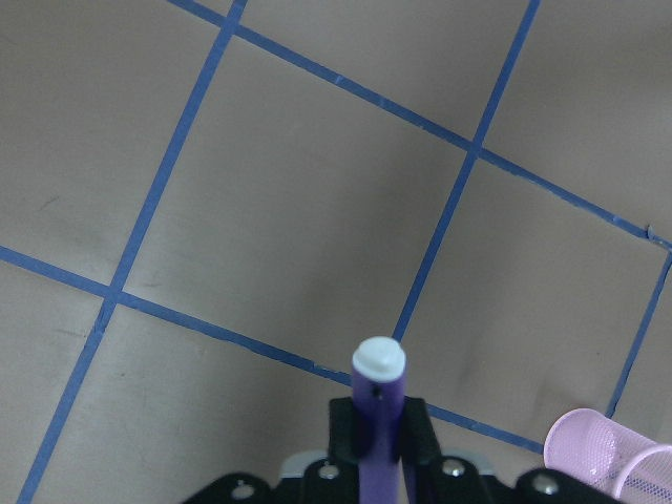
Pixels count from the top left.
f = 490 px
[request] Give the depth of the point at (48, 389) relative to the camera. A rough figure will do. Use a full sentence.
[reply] In this image, the depth of the point at (48, 389) is roughly 38 centimetres.
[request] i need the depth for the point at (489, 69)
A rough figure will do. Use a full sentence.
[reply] The camera is separated from the point at (489, 69) by 45 centimetres.
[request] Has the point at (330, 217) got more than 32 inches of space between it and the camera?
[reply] Nope
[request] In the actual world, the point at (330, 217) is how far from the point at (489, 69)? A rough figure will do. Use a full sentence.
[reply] The point at (330, 217) and the point at (489, 69) sit about 20 centimetres from each other.
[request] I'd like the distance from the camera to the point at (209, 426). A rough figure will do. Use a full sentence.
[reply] The point at (209, 426) appears at a camera distance of 41 centimetres.
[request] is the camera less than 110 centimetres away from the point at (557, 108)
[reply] Yep
